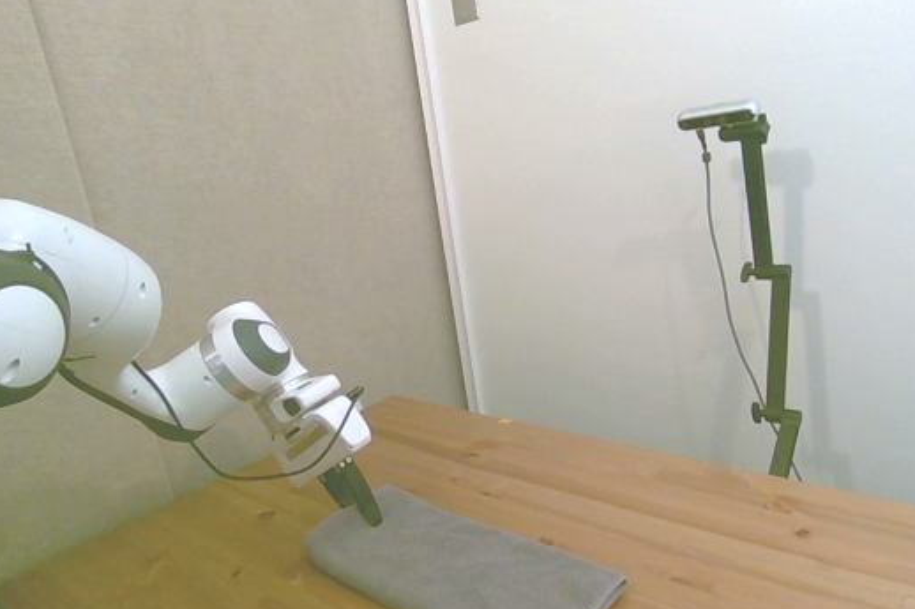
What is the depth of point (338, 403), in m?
0.893
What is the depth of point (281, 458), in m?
0.996
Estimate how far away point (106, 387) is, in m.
0.716
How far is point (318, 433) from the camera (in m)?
0.914
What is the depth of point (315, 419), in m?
0.893
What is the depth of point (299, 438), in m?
0.950
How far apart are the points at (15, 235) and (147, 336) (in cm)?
15.7
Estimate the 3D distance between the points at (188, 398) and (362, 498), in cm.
26.0
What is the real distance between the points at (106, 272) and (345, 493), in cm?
47.1
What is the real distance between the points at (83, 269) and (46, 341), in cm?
12.0
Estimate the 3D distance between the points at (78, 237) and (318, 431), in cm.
40.7
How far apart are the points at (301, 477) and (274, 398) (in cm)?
14.0
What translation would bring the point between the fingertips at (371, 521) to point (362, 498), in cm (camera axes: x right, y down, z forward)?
-0.8, -3.7, -2.1
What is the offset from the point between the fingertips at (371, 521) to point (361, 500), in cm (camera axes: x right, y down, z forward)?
-1.0, -3.5, -2.3
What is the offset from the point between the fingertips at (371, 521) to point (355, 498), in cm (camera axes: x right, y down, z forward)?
-1.7, -3.7, -2.1
